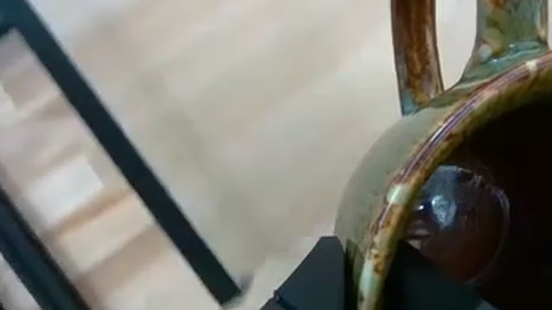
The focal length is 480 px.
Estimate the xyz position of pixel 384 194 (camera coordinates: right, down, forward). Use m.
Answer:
(0.019, 0.007, 0.083)

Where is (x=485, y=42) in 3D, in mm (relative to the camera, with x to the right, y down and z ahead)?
(44, -24, 99)

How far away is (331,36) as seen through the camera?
16.17 inches

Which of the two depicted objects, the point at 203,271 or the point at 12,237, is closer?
the point at 203,271

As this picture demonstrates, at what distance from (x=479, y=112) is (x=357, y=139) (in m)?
0.32

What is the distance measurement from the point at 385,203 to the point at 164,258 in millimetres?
348

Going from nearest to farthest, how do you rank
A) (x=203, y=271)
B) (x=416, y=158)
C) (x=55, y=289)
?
(x=416, y=158) → (x=203, y=271) → (x=55, y=289)

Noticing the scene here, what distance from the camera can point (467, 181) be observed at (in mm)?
152

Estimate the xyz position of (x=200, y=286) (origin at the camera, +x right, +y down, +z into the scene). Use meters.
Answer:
(-0.061, 0.109, 0.399)

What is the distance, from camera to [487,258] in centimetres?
15.1

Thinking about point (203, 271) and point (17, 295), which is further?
point (17, 295)

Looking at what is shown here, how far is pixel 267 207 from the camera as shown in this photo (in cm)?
40.2

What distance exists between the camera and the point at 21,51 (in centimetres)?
42.1

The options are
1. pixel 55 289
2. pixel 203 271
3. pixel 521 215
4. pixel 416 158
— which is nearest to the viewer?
pixel 416 158

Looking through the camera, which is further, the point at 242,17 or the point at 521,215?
the point at 242,17

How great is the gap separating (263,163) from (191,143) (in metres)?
0.06

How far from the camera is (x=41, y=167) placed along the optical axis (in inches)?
16.30

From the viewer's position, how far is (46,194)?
41.2cm

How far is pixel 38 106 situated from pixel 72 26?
73 millimetres

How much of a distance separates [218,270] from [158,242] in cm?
12.7

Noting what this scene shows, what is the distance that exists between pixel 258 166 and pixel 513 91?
33.1 centimetres

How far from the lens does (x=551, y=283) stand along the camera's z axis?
137mm

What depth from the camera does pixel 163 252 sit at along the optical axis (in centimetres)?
40.3
